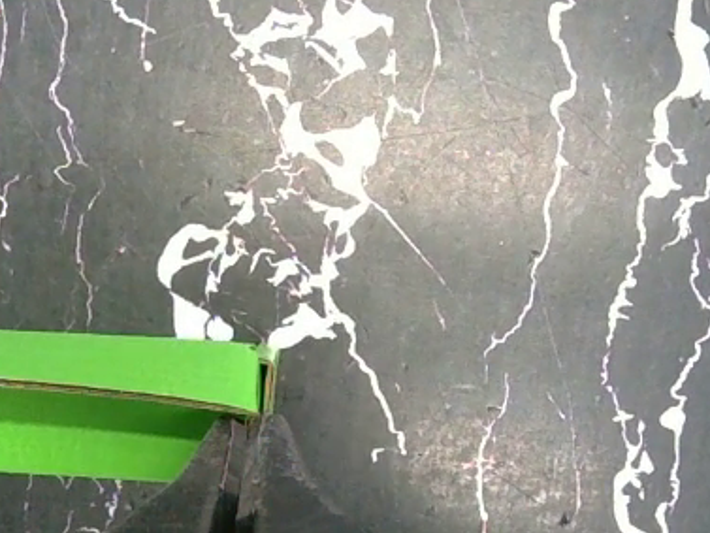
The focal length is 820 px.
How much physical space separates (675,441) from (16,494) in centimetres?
19.5

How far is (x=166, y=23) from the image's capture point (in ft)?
0.747

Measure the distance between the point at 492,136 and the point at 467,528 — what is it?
114 mm

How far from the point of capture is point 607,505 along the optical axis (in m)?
0.243

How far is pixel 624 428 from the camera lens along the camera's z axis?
0.796ft

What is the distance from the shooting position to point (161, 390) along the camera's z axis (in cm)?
13.8

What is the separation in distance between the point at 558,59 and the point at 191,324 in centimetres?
12.7

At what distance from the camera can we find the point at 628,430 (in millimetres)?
243

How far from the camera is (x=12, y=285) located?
0.226 m

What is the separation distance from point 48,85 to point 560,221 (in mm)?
149

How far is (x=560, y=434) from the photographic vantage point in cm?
24.1

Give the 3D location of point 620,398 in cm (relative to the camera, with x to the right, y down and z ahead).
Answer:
(7.7, 3.9, 24.2)

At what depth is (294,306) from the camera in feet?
0.766

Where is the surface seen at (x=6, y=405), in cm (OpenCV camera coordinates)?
(-6.5, 2.6, 14.6)

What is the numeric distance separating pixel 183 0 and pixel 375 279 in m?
0.094

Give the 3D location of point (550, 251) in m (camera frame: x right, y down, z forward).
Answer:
(0.055, -0.004, 0.239)

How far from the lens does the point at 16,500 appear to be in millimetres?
229

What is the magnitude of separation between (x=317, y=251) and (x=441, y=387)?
0.053 m
